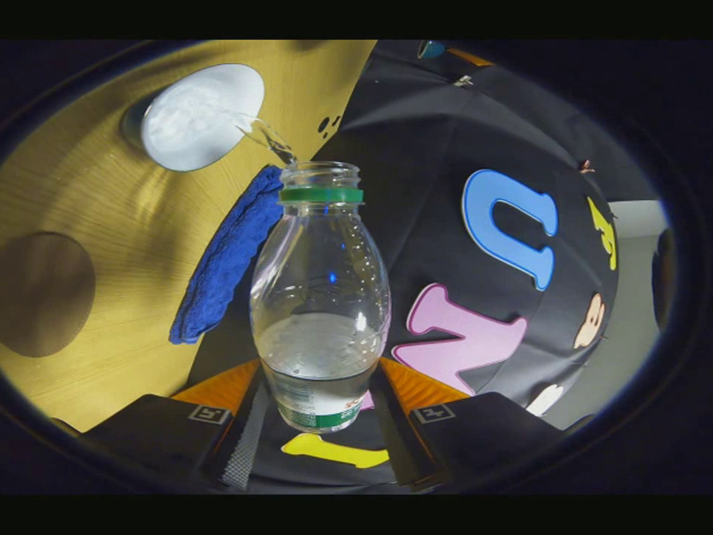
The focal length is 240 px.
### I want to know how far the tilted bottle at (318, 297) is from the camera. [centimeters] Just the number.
8.4

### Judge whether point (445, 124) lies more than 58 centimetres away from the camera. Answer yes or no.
no

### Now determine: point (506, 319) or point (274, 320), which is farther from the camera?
point (506, 319)

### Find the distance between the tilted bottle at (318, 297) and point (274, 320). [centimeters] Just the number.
2.1

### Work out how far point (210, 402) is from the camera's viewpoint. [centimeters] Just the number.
7.0

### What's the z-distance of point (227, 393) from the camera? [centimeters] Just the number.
8.1

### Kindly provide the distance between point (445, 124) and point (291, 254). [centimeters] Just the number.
52.5

